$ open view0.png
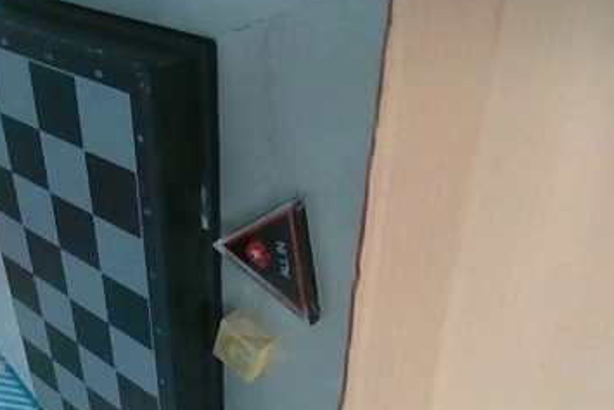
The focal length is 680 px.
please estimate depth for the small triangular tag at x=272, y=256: approx. 13.5 in
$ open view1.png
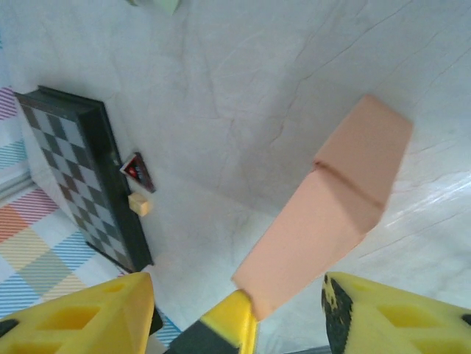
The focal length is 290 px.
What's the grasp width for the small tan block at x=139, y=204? approx. 1.7 in
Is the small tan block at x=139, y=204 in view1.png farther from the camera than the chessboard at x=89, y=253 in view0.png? yes
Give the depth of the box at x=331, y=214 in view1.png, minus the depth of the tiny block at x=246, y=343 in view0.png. -9.4 in
